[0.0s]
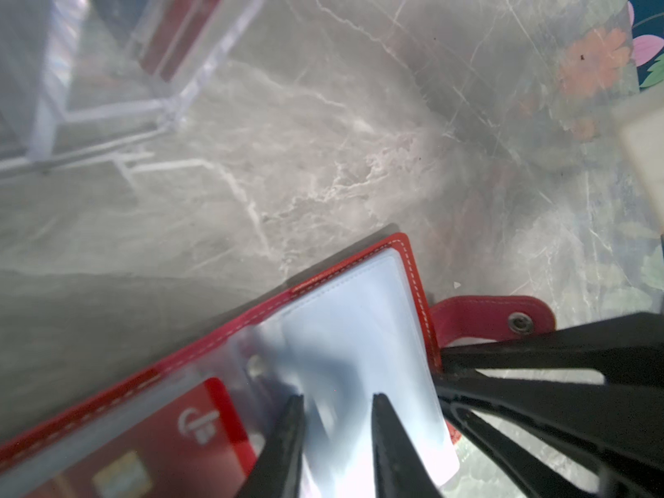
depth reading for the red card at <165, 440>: 2.9 in
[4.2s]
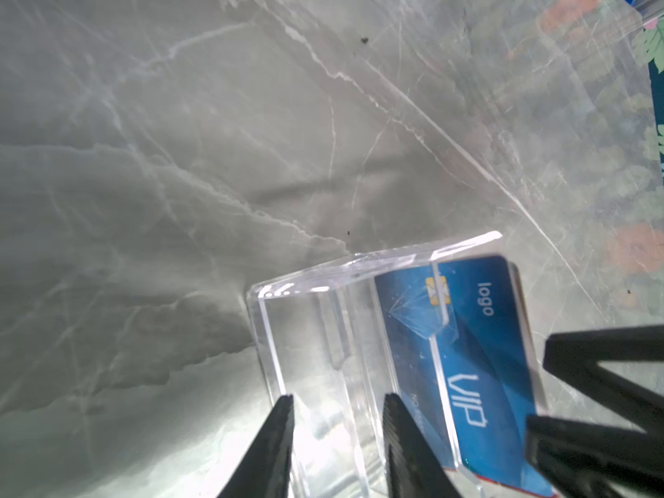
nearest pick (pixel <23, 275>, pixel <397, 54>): pixel <23, 275>
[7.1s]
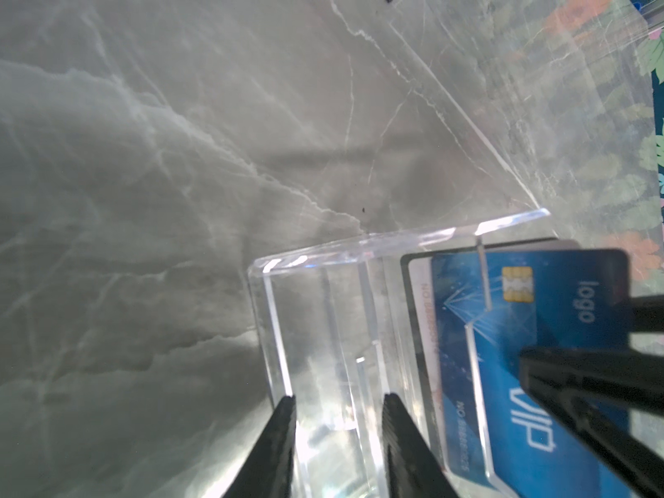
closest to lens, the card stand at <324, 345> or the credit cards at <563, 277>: the credit cards
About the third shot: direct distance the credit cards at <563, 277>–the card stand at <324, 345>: 3.5 in
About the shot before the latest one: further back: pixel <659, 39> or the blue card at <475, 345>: pixel <659, 39>
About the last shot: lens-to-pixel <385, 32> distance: 6.1 in
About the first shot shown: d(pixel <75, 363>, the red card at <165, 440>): 1.2 in
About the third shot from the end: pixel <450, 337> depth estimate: 5.1 in
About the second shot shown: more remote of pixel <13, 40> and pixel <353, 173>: pixel <353, 173>
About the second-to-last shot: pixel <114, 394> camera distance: 4.2 in
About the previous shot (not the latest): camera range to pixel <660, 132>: 17.6 in
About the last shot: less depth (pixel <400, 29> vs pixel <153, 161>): pixel <153, 161>
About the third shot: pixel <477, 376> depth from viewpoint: 4.0 in
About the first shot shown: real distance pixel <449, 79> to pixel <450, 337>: 5.5 in
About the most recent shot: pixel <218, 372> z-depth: 4.1 in
